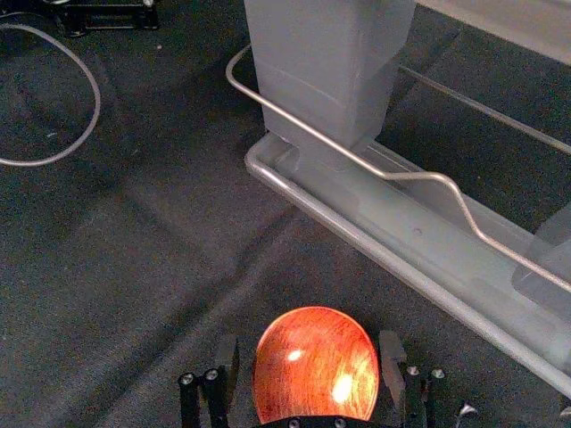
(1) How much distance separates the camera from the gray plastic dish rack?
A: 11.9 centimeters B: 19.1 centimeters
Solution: B
